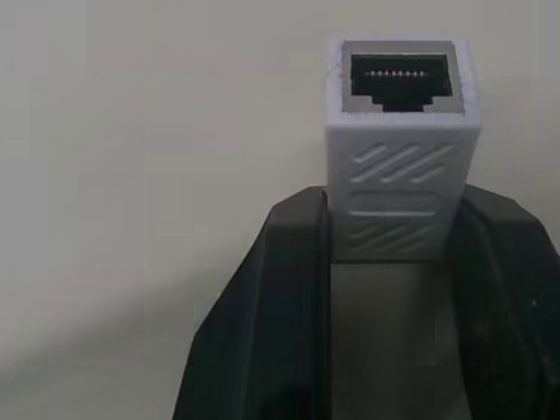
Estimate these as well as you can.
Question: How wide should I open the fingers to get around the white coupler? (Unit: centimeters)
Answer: 1.9

